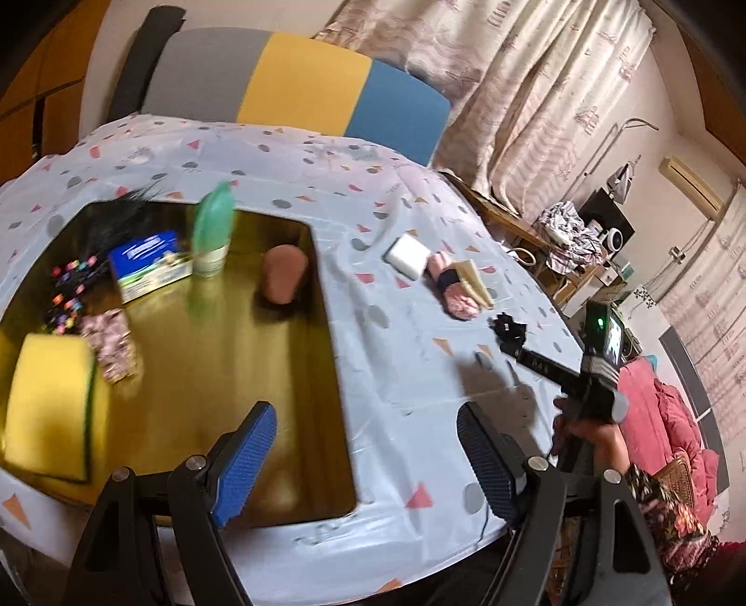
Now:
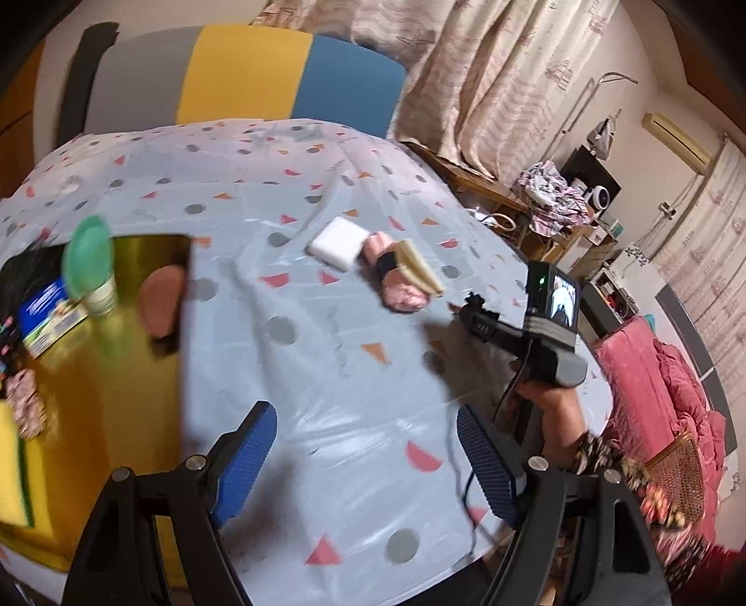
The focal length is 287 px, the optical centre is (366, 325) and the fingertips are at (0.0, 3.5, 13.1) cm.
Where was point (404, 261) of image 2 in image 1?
[465, 277]
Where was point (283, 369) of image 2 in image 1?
[382, 347]
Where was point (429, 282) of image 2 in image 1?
[483, 296]
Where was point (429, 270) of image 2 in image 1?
[483, 287]
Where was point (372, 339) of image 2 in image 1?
[440, 335]
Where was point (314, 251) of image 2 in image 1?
[390, 258]
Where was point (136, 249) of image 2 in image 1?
[248, 225]
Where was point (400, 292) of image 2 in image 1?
[461, 302]
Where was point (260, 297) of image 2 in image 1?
[357, 288]
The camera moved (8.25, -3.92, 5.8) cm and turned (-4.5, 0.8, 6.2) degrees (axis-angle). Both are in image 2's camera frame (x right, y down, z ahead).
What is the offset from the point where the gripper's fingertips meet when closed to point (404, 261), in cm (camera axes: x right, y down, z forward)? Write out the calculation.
Match in image 1: (465, 277)
Lens distortion: too large to triangulate
Depth by eye ≈ 32.9 cm
Right of the camera ≈ 4.5 cm
Down from the camera ≈ -7.6 cm
From the fingertips = (right, down, depth) - fingertips = (4.5, -7.6, 32.9) - (0.0, 3.5, 13.1) = (4.5, -11.1, 19.8) cm
Between the fingers? no
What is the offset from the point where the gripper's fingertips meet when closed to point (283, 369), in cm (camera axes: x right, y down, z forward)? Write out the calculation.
Match in image 1: (382, 347)
Lens distortion: small
Without the rotation = (382, 347) rotated by (4.5, -0.8, -6.2) degrees = (379, 323)
Disparity in x = 379 - 283 = 96 px
Pixels from centre = 379 - 366 = 13 px
Depth = (focal length × move right - pixels from centre × move ahead) / disparity = (287 × 8.25 - 13 × 5.8) / 96 = (2367.75 - 75.4) / 96 = 2292.35 / 96 = 23.9 cm
Right of the camera ≈ -7.2 cm
Down from the camera ≈ 3.8 cm
From the fingertips = (right, down, depth) - fingertips = (-7.2, 3.8, 23.9) - (0.0, 3.5, 13.1) = (-7.2, 0.3, 10.8) cm
Between the fingers? no
